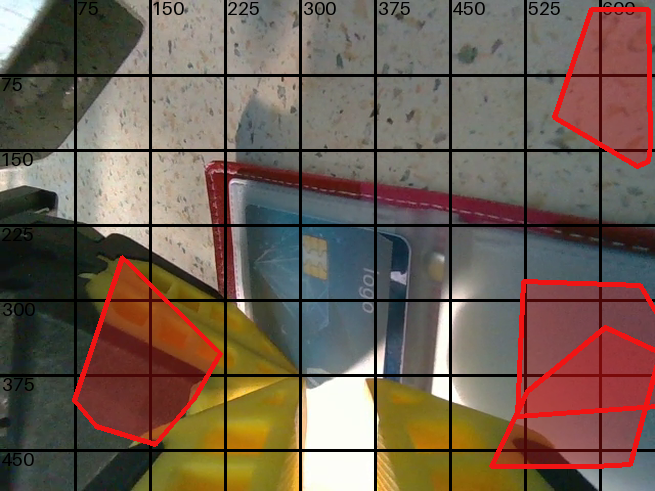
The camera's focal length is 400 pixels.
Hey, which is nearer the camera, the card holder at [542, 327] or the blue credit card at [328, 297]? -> In the comparison between the card holder at [542, 327] and the blue credit card at [328, 297], the closer to the camera is the card holder.
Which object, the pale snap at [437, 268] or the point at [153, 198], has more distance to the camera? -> Checking the pale snap at [437, 268] against the point at [153, 198], the farther from the camera turns out to be the point at [153, 198].
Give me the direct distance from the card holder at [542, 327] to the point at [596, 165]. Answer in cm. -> The card holder at [542, 327] and the point at [596, 165] are 3.2 centimeters apart.
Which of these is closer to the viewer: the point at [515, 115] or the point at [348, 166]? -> When the point at [515, 115] and the point at [348, 166] are compared by distance to the camera, the closer is the point at [515, 115].
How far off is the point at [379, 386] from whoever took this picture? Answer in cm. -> From the lens, the point at [379, 386] is about 8.3 centimeters away.
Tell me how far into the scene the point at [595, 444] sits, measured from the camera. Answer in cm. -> The distance from the camera to the point at [595, 444] comes out to 7.7 centimeters.
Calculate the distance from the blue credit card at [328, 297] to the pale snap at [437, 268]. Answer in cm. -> In the real scene, the blue credit card at [328, 297] and the pale snap at [437, 268] are separated by 3.3 centimeters, point to point.
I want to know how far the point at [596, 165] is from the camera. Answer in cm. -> Relative to the camera, the point at [596, 165] sits at a depth of 6.8 centimeters.
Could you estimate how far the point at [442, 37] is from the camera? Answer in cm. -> The range from the camera to the point at [442, 37] is 7.8 centimeters.
